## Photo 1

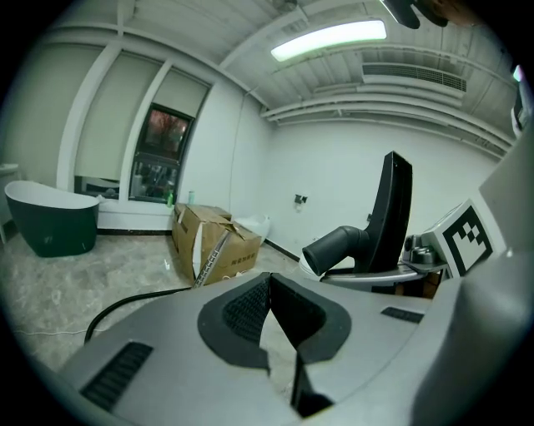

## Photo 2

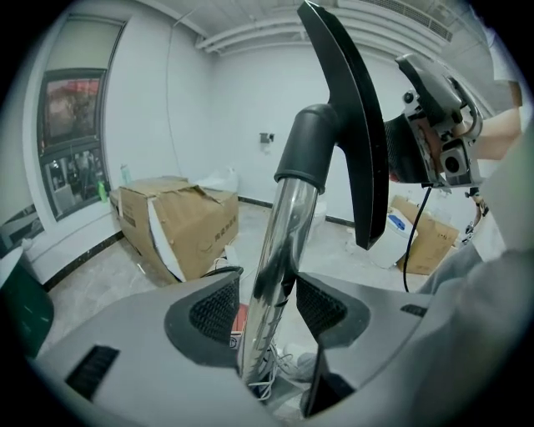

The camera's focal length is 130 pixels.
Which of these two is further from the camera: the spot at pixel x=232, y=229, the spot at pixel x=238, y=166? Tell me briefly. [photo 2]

The spot at pixel x=238, y=166, by depth.

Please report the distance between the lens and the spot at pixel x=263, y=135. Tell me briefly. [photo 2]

Depth: 153 cm.

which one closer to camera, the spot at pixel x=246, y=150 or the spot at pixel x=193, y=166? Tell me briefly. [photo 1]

the spot at pixel x=193, y=166

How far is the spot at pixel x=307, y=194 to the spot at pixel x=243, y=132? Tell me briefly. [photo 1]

I'd say 161 cm.

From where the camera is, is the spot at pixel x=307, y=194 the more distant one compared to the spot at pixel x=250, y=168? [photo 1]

No

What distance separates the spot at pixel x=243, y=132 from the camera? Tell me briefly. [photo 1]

Roughly 207 cm from the viewpoint.

